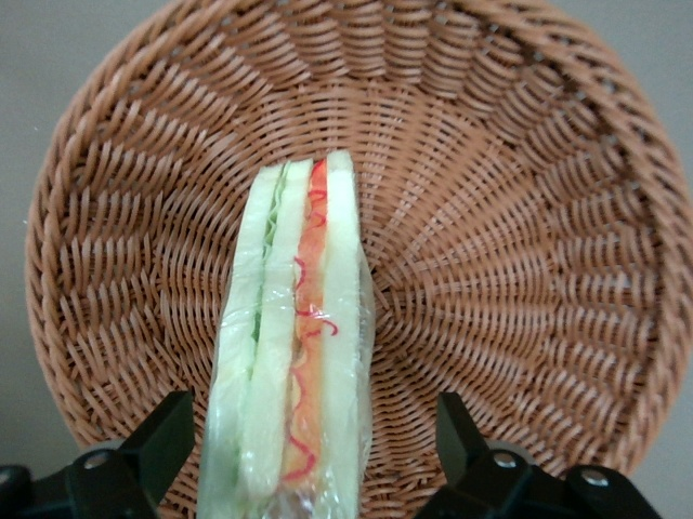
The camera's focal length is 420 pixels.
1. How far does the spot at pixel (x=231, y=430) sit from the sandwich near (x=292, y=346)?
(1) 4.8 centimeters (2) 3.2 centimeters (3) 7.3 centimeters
2
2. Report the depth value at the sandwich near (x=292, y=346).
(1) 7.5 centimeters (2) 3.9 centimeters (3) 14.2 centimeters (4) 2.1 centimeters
3
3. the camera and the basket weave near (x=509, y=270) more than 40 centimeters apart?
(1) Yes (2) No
2
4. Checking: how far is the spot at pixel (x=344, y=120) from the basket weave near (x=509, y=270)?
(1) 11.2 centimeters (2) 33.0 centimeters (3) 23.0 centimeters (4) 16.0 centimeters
1
